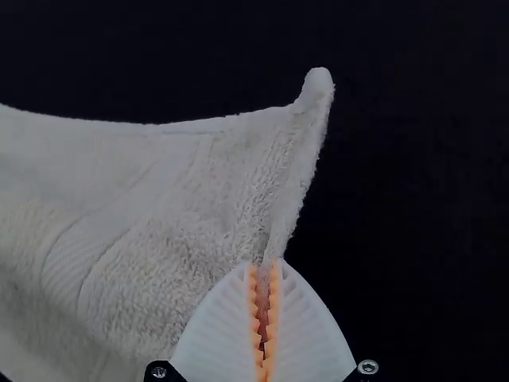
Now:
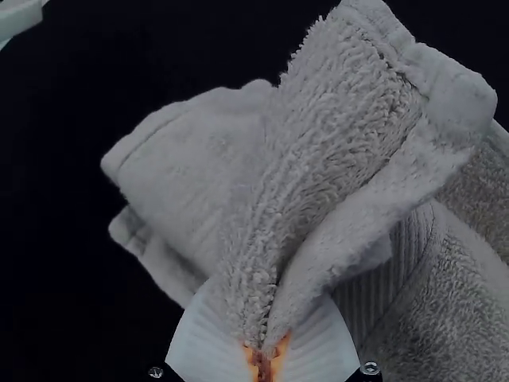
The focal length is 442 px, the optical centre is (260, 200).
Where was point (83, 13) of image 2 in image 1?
out of view
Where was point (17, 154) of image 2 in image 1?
out of view
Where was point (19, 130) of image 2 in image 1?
out of view
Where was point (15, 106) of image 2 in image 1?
out of view
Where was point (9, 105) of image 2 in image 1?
out of view
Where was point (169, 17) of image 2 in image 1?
out of view
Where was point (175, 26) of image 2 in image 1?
out of view
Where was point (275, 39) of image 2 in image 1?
out of view
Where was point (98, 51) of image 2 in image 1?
out of view
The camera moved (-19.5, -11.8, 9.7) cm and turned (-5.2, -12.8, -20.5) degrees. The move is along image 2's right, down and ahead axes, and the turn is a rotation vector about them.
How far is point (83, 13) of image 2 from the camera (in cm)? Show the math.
Match in image 1: out of view, so can't triangulate
Depth ≈ 34.0 cm
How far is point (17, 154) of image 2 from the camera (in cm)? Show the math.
Match in image 1: out of view, so can't triangulate
Depth ≈ 28.9 cm
